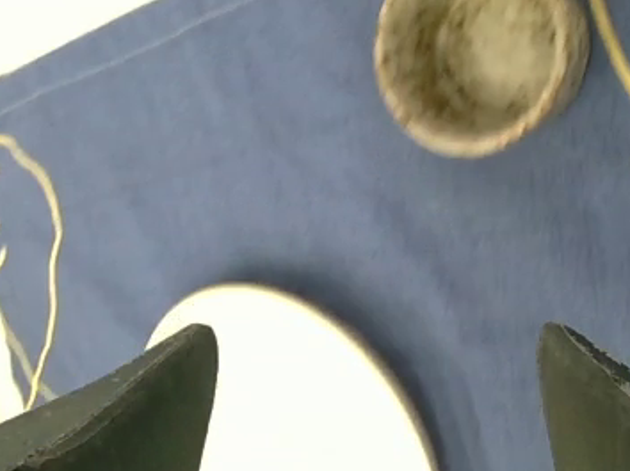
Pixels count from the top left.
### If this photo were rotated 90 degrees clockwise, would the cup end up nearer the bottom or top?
Bottom

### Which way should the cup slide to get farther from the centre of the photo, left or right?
Right

